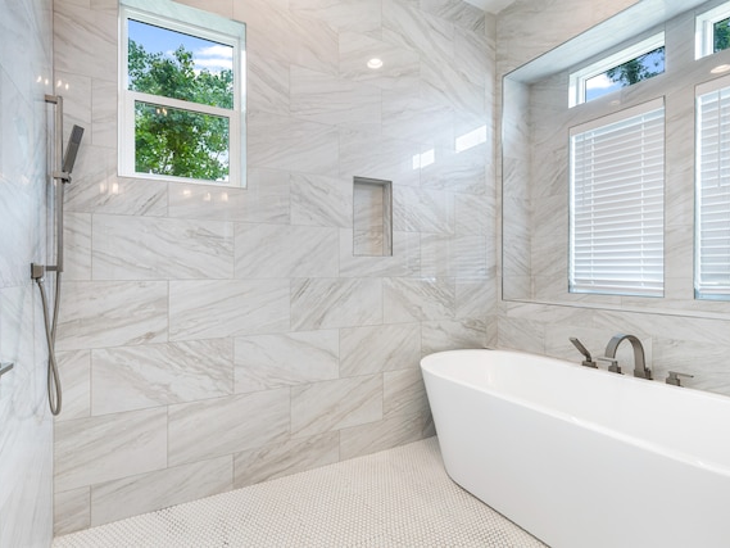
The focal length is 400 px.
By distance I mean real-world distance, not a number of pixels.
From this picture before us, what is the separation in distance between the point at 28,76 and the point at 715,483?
8.35 ft

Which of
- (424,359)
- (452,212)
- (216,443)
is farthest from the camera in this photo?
(452,212)

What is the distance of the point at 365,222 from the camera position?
2.66m

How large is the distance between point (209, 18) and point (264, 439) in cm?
232

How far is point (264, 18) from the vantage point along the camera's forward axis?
219 centimetres

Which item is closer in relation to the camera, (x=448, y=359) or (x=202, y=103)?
(x=202, y=103)

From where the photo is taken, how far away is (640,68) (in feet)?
9.19

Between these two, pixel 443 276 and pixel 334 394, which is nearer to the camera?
pixel 334 394

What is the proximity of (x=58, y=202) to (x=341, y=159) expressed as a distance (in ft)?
4.82

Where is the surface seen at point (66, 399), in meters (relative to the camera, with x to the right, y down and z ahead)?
(-1.35, 0.57, 1.74)

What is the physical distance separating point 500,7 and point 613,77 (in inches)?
39.1

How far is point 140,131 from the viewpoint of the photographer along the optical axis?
6.59ft

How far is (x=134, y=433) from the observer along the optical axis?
6.15 feet

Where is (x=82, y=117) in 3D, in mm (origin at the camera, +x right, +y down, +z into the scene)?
(-1288, -714, 1765)

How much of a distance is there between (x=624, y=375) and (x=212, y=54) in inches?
114

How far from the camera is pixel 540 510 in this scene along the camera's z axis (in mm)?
1738

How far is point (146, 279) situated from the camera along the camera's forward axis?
6.25 feet

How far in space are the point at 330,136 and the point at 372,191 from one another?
0.47 metres

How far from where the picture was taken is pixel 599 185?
121 inches

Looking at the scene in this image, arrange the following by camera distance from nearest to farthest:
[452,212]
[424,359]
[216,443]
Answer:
[216,443], [424,359], [452,212]

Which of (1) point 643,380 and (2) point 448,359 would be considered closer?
(1) point 643,380

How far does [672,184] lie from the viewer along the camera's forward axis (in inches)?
103

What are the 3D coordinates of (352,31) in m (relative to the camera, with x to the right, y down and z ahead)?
(-0.08, -1.52, 2.49)
